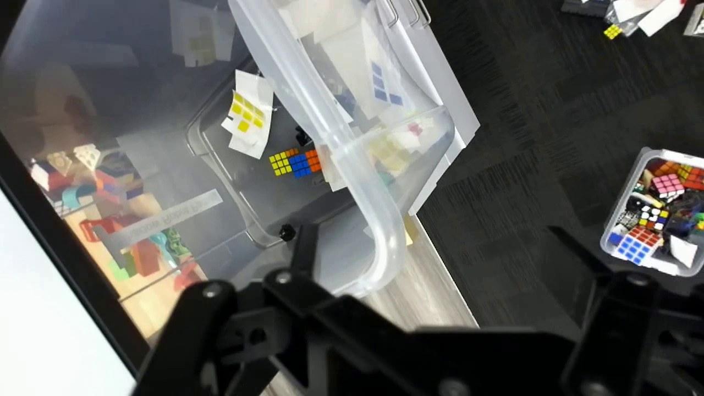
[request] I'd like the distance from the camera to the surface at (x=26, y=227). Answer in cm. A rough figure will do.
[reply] 26
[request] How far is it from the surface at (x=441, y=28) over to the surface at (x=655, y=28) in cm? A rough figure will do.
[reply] 58
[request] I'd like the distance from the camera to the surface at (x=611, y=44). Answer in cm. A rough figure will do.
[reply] 114
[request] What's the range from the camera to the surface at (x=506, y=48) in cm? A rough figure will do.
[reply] 126
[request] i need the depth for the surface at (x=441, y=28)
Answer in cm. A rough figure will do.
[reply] 132
